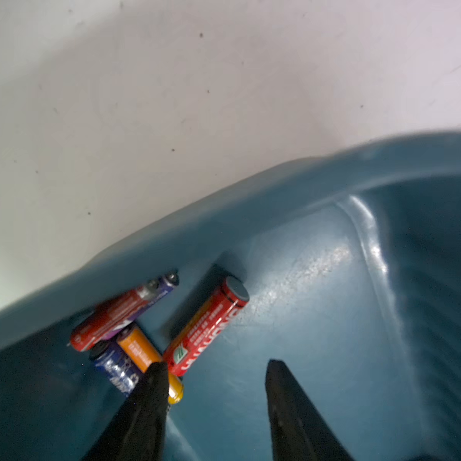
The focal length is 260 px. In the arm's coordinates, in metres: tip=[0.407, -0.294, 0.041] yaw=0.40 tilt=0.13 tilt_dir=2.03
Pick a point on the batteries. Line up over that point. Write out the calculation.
Batteries: pixel (204, 327)
Spot straight below the gripper: (220, 336)
Offset right in the image ≈ -0.007 m
Offset up in the image ≈ 0.004 m
Image right, in the arm's axes = (cos(yaw), sin(yaw)) = (cos(0.40), sin(0.40)) = (0.921, 0.389)
Image up, in the arm's axes = (-sin(yaw), cos(yaw)) = (-0.389, 0.921)
Move = offset right · image right + offset up · image up = -0.007 · (0.921, 0.389) + 0.004 · (-0.389, 0.921) = (-0.008, 0.001) m
Goal = tip + move = (0.407, -0.294) + (-0.008, 0.001) = (0.399, -0.293) m
Length of the move = √((-0.008)² + 0.001²) = 0.008 m
Lined up already (within 0.02 m)? 0.008 < 0.02, so yes
